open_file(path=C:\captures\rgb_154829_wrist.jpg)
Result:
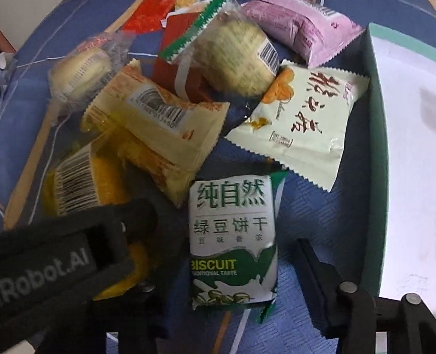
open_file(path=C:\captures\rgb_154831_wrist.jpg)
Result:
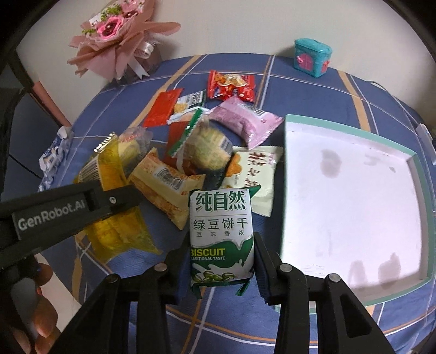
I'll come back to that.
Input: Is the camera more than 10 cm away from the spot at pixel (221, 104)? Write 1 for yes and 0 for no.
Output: 1
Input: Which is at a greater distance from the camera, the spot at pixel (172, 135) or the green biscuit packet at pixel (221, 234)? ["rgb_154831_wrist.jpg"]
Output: the spot at pixel (172, 135)
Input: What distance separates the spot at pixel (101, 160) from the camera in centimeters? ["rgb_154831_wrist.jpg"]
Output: 11.4 cm
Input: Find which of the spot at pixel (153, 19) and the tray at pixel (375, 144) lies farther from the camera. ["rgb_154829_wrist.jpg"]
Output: the spot at pixel (153, 19)
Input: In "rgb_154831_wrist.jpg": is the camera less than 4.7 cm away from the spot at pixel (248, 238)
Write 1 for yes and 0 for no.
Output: 0
